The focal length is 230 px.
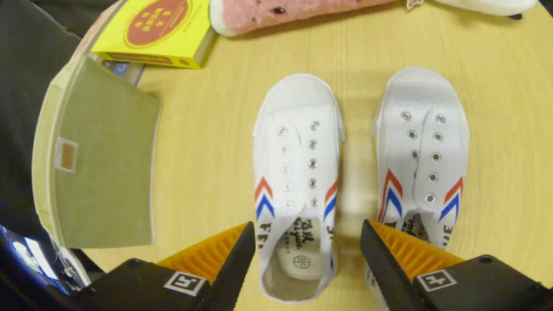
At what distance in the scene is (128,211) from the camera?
0.853ft

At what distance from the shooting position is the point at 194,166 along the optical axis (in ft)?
0.915

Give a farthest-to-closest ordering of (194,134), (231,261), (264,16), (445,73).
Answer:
(194,134) → (264,16) → (445,73) → (231,261)

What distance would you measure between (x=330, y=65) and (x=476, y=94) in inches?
6.90

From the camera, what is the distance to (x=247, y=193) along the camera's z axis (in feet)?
0.801

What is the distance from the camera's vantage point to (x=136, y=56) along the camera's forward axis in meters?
0.300

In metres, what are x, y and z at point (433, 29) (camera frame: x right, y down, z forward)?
(0.193, -0.178, 0.196)

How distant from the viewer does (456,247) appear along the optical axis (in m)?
0.154

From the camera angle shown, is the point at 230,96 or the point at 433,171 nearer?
the point at 433,171

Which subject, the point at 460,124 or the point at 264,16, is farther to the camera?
the point at 264,16

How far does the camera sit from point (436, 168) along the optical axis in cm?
14.5

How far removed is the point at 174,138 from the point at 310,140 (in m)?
0.212

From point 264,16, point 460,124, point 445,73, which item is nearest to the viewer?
point 460,124

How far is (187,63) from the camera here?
302 mm

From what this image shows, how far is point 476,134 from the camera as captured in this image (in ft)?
0.538

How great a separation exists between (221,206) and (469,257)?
27.5cm

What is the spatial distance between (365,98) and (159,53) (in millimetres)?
307

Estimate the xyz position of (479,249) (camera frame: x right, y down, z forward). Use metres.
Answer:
(0.191, 0.121, 0.141)

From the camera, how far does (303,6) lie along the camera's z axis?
21.6 cm

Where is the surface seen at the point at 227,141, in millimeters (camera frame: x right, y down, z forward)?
(-57, -17, 267)

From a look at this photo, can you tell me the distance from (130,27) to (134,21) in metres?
0.016

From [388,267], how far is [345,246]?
0.112 m

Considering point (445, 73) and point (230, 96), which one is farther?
point (230, 96)
